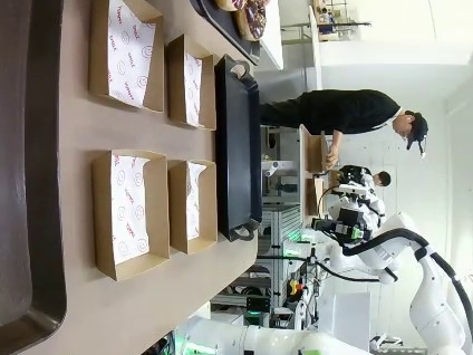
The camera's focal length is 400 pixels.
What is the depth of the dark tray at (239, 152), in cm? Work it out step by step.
Real size ≈ 41.8 cm
Edges: (235, 61), (241, 239)
Size in pixels = sqrt((241 - 235)^2 + (239 - 61)^2) = 178 px
Distance = focal length * real size / size in pixels = 400 * 41.8 / 178 = 93.9 cm
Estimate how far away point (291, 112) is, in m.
2.142
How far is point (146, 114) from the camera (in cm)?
53.6
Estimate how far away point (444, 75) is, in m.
3.044
